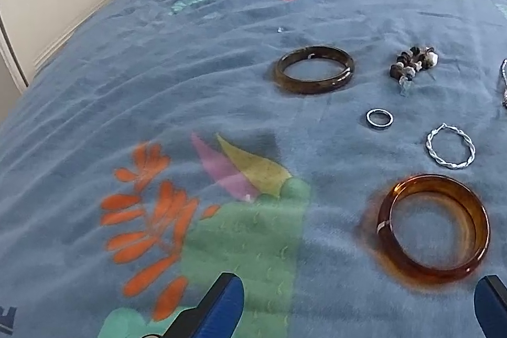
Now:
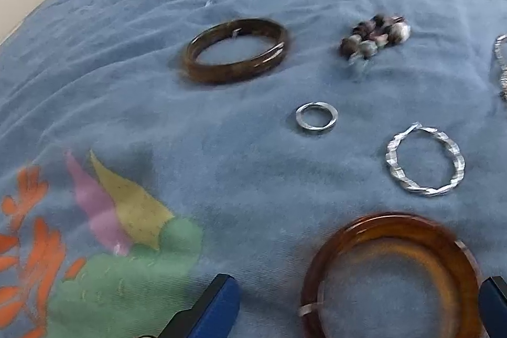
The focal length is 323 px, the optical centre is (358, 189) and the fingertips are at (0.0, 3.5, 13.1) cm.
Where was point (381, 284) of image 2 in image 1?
[424, 217]
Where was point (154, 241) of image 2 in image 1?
[277, 191]
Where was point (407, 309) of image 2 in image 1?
[441, 232]
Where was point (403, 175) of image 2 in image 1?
[436, 155]
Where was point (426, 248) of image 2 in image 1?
[451, 198]
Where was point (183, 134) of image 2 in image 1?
[295, 125]
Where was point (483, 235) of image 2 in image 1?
[487, 192]
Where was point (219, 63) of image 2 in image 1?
[309, 80]
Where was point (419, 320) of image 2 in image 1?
[449, 239]
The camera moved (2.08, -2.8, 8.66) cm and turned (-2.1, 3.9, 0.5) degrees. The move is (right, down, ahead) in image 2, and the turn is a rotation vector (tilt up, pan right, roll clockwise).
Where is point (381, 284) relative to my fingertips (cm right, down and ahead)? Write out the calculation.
In image 1: (424, 217)
Lens distortion: small
With the camera's turn undone = (424, 217) rotated by (2.1, -3.9, -0.5) degrees = (401, 204)
Disparity in y = 204 − 284 = -80 px
Pixels from centre = 204 − 189 = 15 px
Depth = (focal length × move down − pixels from centre × move ahead) / disparity = (323 × (-2.8) − 15 × 8.66) / (-80) = (-904.4 − 129.9) / (-80) = -1034.3 / (-80) = 12.9 cm
Right of the camera = (x − centre x) × depth / focal length = (381 − 358) × 12.9 / 323 = 0.9 cm
Down from the camera = (y − centre y) × depth / focal length = (284 − 189) × 12.9 / 323 = 3.8 cm
Offset = (right, down, depth) − fingertips = (0.9, 3.8, 12.9) − (0.0, 3.5, 13.1) = (0.9, 0.3, -0.2) cm
Between the fingers? yes
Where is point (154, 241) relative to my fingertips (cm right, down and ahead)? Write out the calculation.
In image 1: (277, 191)
Lens distortion: too large to triangulate
Depth ≈ 11.9 cm
Right of the camera ≈ -8.8 cm
Down from the camera ≈ 2.3 cm
Offset = (right, down, depth) − fingertips = (-8.8, 2.3, 11.9) − (0.0, 3.5, 13.1) = (-8.8, -1.2, -1.2) cm
Between the fingers? no
